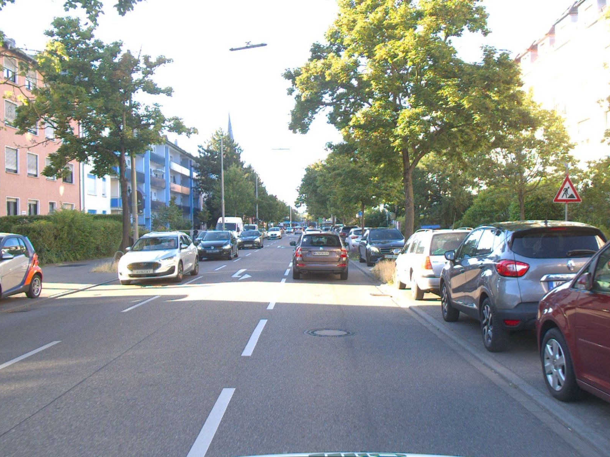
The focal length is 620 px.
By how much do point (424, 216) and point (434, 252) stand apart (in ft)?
97.1

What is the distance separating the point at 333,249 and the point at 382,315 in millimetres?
7096

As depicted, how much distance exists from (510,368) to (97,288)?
1458 cm

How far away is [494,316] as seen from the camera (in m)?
7.36

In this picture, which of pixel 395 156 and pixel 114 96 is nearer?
pixel 395 156

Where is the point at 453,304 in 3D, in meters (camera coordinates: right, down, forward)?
(2.41, 1.17, 9.94)

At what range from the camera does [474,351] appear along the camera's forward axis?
7.71m

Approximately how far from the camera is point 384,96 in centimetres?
1736

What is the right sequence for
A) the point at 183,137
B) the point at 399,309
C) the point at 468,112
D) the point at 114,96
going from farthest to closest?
the point at 183,137 > the point at 114,96 > the point at 468,112 > the point at 399,309

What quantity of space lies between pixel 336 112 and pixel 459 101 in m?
7.36

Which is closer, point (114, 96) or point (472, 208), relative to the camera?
point (114, 96)

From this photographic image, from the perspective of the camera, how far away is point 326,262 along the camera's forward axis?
1799 cm

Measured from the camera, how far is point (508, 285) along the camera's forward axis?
7.27 meters

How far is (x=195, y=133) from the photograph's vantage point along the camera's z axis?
2695cm

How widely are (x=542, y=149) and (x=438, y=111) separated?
10.8 metres

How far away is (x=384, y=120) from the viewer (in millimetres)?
16181

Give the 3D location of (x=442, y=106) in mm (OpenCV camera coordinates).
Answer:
(3991, -3377, 17706)

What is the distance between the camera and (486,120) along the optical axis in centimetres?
1538

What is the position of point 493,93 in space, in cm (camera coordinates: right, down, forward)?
(523, -357, 1689)

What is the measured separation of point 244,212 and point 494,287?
2653 inches

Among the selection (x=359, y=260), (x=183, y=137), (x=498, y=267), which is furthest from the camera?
(x=359, y=260)

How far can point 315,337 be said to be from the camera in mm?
8863

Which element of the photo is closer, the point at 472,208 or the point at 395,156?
the point at 395,156
